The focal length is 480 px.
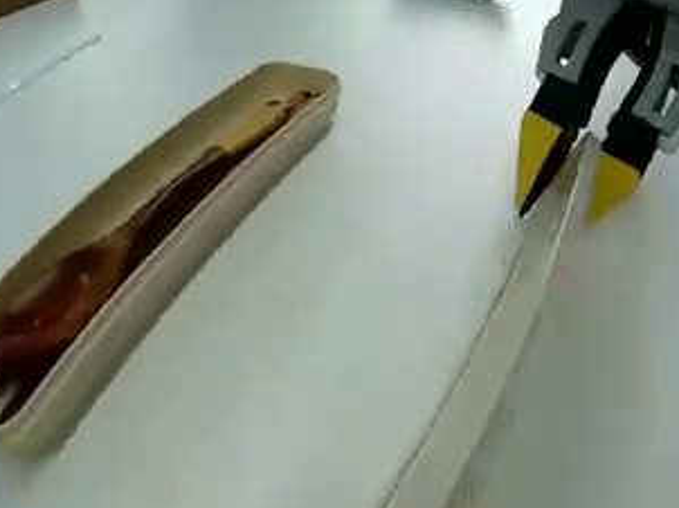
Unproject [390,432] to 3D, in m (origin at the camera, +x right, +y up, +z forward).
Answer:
(0.016, -0.055, 0.140)

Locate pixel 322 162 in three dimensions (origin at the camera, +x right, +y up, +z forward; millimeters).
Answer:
(-8, 46, 234)

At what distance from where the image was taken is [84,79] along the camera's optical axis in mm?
307

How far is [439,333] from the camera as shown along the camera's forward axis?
168mm

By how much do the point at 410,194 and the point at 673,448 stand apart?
0.16 m

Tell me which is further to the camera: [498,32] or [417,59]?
[498,32]

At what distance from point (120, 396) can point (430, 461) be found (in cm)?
10.1

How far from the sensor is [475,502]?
12.5 centimetres

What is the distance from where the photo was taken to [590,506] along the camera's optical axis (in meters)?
0.12

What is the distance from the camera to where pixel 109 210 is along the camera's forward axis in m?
0.18

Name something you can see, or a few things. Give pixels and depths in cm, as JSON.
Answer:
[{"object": "brown wooden spoon", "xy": [68, 282], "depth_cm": 14.3}]

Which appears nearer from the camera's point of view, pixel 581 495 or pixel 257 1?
pixel 581 495

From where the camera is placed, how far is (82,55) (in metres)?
0.35

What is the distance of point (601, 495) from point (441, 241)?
0.12m

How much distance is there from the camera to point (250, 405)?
142 millimetres

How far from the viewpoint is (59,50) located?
0.36m

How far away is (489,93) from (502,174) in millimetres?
108

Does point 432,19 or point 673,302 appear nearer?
point 673,302
